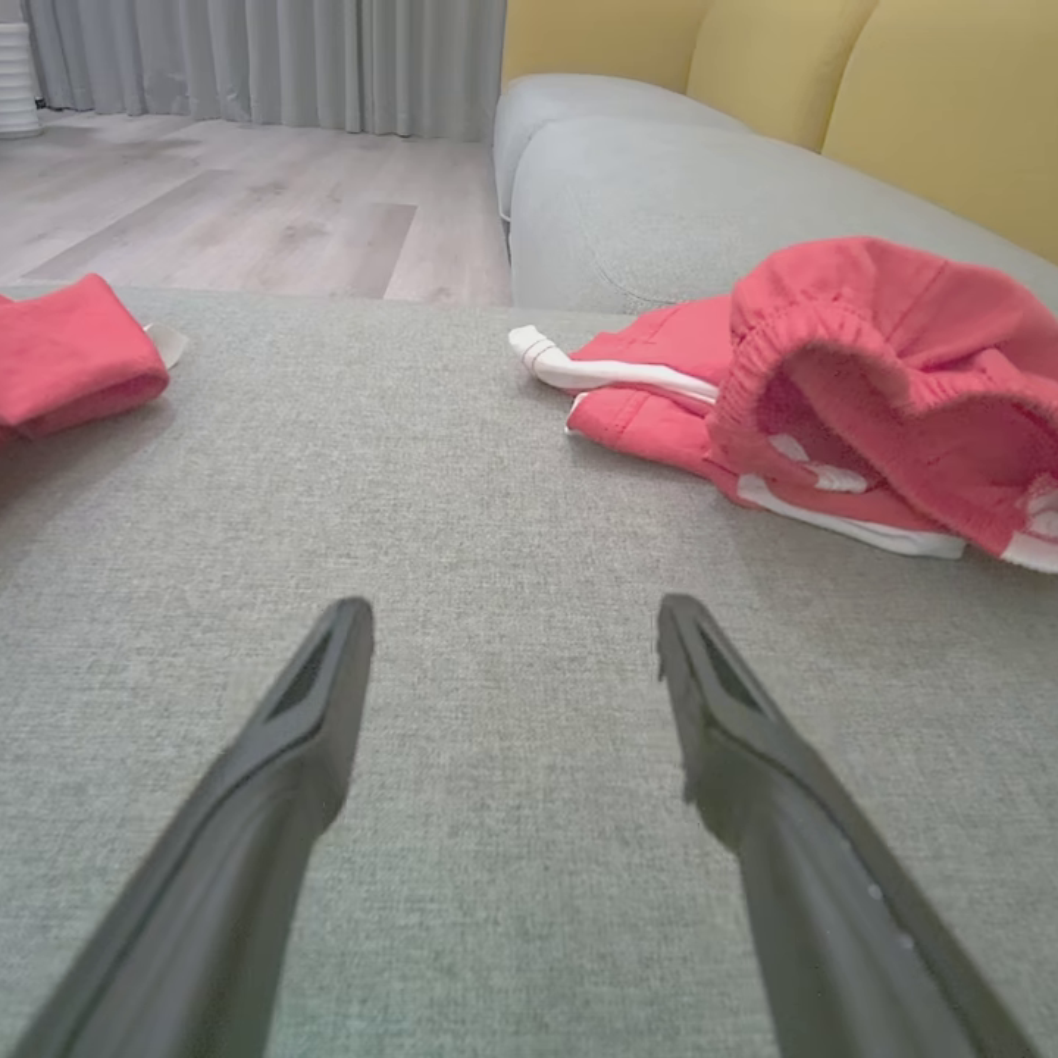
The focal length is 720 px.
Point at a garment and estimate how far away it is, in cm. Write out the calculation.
Location: (880, 404)
Edge pixels: (817, 526), (894, 244)
Span in the image = √((894 - 817)² + (526 - 244)²) = 292 px
Physical span ≈ 8.3 cm
Depth = focal length · physical span / span in the image = 720 · 8.3 / 292 = 20.5 cm
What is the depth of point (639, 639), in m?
0.188
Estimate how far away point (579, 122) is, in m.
1.311
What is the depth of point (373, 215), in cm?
204.2
